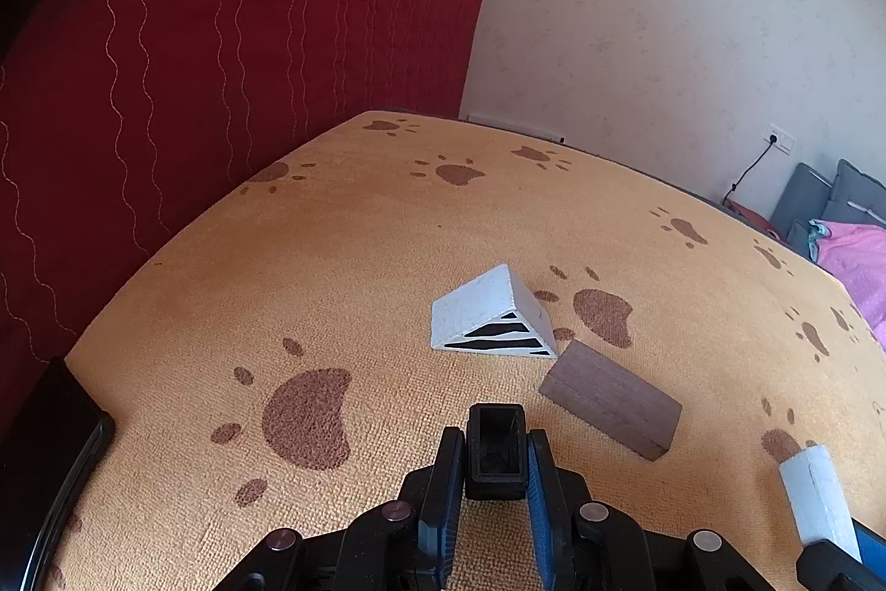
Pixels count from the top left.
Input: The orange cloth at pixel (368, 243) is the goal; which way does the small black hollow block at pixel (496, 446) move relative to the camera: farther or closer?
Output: Farther
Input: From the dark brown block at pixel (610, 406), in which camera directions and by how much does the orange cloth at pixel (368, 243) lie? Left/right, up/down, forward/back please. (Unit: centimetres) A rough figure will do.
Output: 12 cm left, 8 cm up, 6 cm forward
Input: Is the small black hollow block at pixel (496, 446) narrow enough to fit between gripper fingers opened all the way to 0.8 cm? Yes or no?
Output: No
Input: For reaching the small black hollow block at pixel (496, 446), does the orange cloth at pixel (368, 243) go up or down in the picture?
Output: Down
